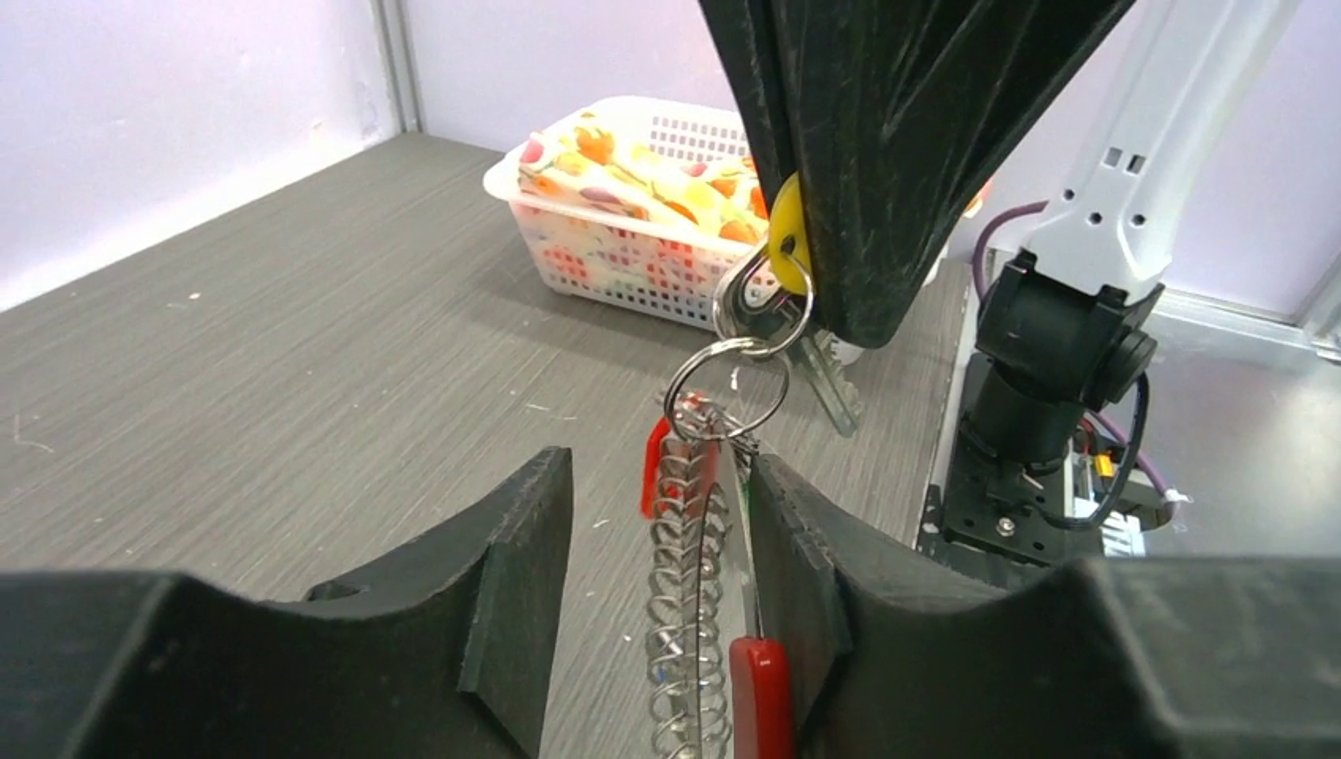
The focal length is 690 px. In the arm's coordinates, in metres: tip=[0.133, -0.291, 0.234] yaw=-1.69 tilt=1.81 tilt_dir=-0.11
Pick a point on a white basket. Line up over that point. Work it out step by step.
White basket: at (634, 264)
Spot straight below the gripper: (658, 465)
Offset right in the image ≈ -0.017 m
Offset up in the image ≈ 0.368 m
Image right, in the arm's axes = (cos(yaw), sin(yaw)) = (cos(-1.69), sin(-1.69)) = (-0.119, -0.993)
Image up, in the arm's axes = (-sin(yaw), cos(yaw)) = (0.993, -0.119)
Move = offset right × image right + offset up × image up = -0.017 × (-0.119, -0.993) + 0.368 × (0.993, -0.119) = (0.367, -0.027) m
Target = tip + move = (0.133, -0.291) + (0.367, -0.027) = (0.500, -0.318) m
Length of the move = √(0.367² + (-0.027)²) = 0.368 m
Lined up already (within 0.02 m)? 0.368 ≥ 0.02, so no
